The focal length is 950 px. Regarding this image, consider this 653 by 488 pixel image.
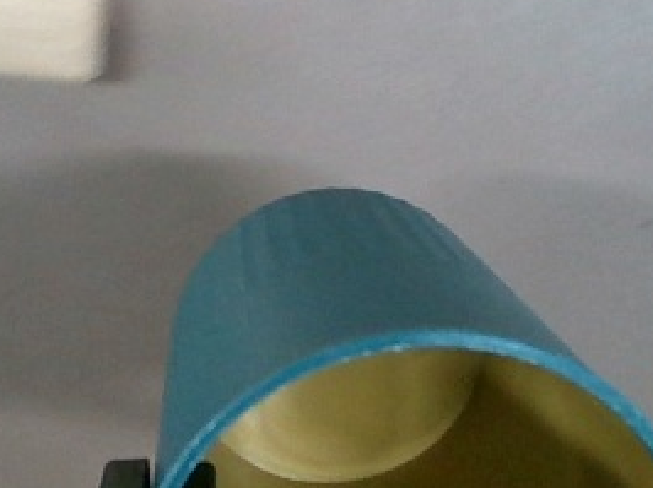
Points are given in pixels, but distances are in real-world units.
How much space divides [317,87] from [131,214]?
2.98 inches

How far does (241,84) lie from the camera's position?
307 millimetres

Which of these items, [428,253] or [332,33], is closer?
[428,253]

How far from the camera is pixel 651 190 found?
1.055 feet

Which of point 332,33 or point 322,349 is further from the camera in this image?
point 332,33

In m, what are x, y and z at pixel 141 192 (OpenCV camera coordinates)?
(-0.062, -0.017, 0.315)

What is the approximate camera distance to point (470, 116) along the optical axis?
313mm

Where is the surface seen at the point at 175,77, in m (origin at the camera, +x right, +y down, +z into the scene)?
(-0.049, -0.055, 0.305)

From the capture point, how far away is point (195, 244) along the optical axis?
0.321m

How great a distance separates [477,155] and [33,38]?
0.485ft

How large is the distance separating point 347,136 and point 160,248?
0.241ft

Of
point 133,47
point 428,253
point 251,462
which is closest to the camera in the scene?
point 428,253

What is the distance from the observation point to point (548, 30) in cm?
30.6

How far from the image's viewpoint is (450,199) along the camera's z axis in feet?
1.050

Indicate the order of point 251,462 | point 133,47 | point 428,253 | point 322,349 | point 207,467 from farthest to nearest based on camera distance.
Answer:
point 133,47 → point 251,462 → point 428,253 → point 207,467 → point 322,349

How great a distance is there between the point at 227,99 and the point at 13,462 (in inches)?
6.09

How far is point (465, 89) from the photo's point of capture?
1.017 feet

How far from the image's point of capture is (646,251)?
32.7 cm

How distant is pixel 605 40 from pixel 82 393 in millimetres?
212

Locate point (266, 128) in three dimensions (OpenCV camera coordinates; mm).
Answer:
(-20, -38, 311)

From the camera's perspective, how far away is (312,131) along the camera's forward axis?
0.312 meters

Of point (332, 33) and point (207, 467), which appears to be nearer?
point (207, 467)
